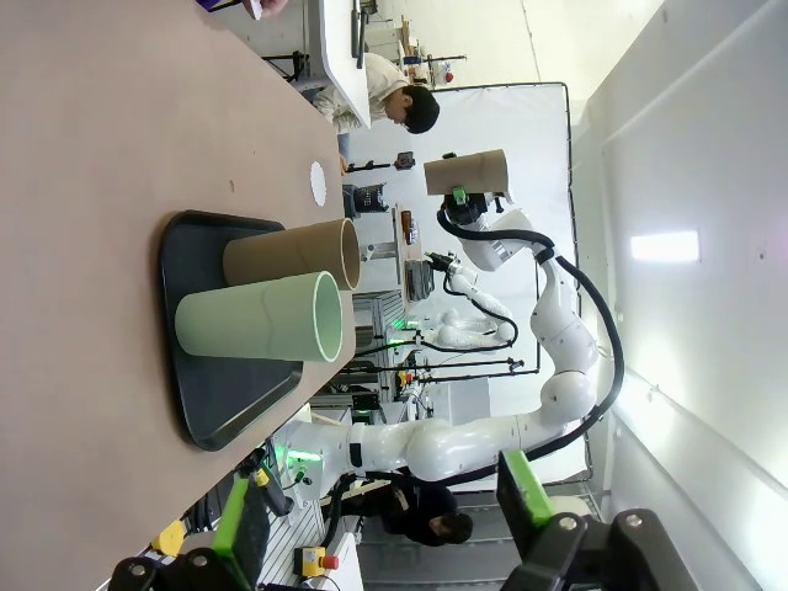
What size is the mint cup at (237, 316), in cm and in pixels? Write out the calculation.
True size ~ 17.7 cm
Opposite edges: (175, 316), (342, 316)
Apparent size = 342 - 175 = 167 px
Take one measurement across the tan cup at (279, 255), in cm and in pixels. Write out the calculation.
True size ~ 17.2 cm
Opposite edges: (223, 255), (360, 255)
Apparent size = 360 - 223 = 137 px
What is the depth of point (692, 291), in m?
2.43
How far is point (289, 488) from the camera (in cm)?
96.4
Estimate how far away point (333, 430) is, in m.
1.01
